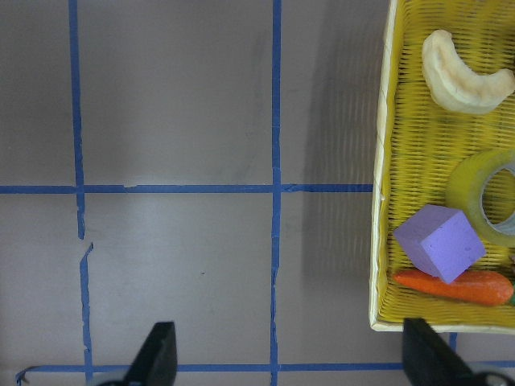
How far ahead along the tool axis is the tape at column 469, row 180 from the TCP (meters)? 0.271
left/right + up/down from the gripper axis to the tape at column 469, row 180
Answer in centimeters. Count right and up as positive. 22.4, 4.6
